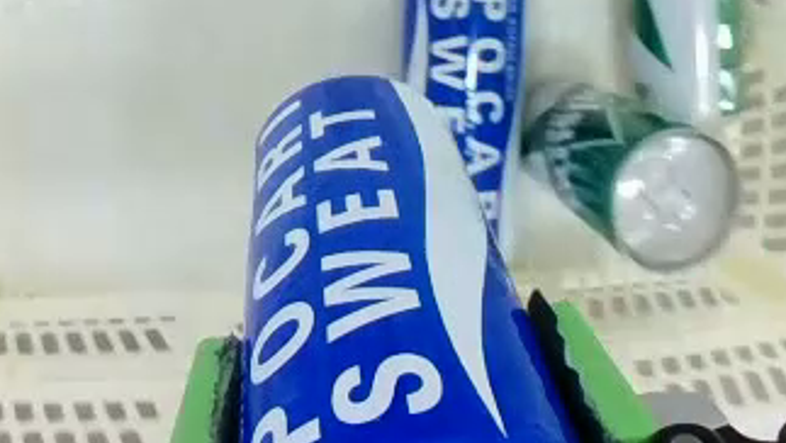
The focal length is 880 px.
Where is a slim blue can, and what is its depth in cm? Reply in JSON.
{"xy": [375, 334], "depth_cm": 11.7}
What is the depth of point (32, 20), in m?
0.38
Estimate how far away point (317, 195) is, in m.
0.16
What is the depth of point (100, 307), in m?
0.38
